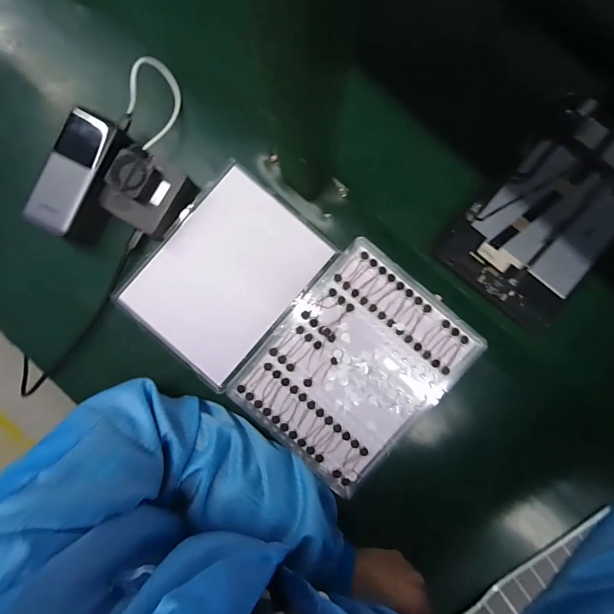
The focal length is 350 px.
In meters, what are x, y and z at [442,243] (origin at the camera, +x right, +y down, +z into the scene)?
(0.152, -0.071, 0.389)

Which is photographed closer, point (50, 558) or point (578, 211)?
point (50, 558)

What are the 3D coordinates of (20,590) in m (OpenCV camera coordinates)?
(-0.130, 0.128, 0.157)

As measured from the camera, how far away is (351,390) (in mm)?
356

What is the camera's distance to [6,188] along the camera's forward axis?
45.3 cm

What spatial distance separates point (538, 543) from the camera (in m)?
0.391

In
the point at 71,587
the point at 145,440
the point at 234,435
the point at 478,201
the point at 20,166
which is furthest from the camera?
the point at 20,166

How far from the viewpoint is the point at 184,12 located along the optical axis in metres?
0.482

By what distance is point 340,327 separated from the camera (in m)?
0.357

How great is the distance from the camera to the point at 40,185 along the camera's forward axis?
1.167ft

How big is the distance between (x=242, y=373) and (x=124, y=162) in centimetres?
24.9

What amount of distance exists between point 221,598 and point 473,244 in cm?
37.6

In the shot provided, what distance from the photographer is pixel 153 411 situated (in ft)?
1.026

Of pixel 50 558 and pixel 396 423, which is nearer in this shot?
pixel 50 558

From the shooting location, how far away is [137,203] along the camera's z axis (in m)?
0.363

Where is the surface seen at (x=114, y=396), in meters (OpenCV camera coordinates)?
(-0.167, 0.078, 0.302)

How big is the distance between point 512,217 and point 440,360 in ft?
0.592

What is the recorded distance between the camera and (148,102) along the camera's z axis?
0.385 meters

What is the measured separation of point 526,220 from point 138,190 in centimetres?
41.5

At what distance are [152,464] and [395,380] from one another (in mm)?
233

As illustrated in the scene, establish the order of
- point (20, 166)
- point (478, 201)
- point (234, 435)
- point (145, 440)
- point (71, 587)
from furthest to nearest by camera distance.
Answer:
point (20, 166)
point (478, 201)
point (234, 435)
point (145, 440)
point (71, 587)

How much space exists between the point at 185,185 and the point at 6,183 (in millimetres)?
274

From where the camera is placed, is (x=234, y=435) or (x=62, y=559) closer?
(x=62, y=559)
